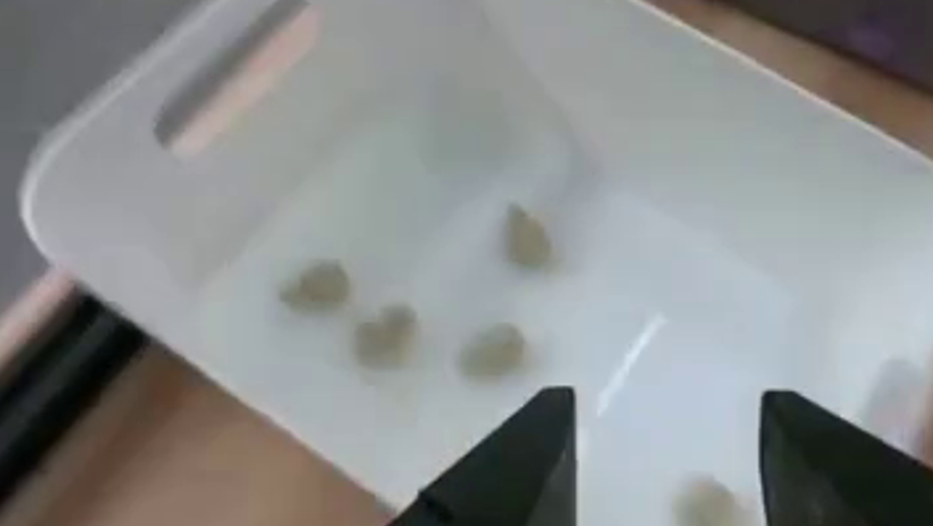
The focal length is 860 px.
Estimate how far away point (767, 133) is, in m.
0.23
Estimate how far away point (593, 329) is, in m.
0.27
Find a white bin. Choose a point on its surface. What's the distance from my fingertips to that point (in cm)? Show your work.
Where the fingertips would meet: pixel (673, 427), depth ≈ 11.0 cm
White bin: pixel (778, 244), depth ≈ 26.2 cm
Ahead = object depth - fingertip depth = 26.2 - 11.0 = 15.2 cm
Right of the fingertips ≈ 4.6 cm
Down from the fingertips ≈ -2.9 cm
Total distance = √(ahead² + right² + down²) = √(15.2² + 4.6² + (-2.9)²) = 16.1 cm
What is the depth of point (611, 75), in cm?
24.6
